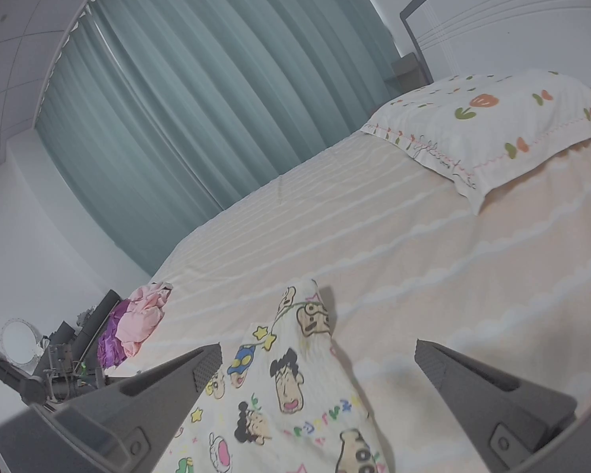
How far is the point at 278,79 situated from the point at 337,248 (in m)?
1.280

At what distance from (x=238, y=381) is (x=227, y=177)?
1493 millimetres

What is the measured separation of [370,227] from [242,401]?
0.294 meters

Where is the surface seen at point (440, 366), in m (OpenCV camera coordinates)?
(0.058, 0.053, 0.062)

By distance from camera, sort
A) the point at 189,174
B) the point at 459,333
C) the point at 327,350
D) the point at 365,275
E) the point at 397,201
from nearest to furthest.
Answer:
the point at 459,333, the point at 327,350, the point at 365,275, the point at 397,201, the point at 189,174

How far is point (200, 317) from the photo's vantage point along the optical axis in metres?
0.408

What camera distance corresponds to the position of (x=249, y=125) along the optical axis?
128.1cm

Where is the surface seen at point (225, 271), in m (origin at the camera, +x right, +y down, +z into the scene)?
(-0.182, 0.089, 0.516)

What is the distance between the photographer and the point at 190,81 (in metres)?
1.130

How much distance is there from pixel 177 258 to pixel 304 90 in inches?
49.55

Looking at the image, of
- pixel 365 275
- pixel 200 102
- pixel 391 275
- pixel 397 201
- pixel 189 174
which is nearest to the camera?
pixel 391 275

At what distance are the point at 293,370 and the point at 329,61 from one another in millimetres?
1491

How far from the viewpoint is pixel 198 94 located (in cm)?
118.2

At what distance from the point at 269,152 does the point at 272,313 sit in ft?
4.228

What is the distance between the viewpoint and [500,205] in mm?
180

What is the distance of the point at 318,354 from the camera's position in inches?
6.58

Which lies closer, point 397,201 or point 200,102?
point 397,201

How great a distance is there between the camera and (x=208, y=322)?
37.4 centimetres

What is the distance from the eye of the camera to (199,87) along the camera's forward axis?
3.793 feet

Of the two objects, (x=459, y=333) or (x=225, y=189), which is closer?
(x=459, y=333)

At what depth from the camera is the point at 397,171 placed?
0.389 meters

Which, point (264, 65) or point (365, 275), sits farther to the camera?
point (264, 65)

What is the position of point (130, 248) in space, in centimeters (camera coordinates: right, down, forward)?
(-194.1, 11.7, 204.6)
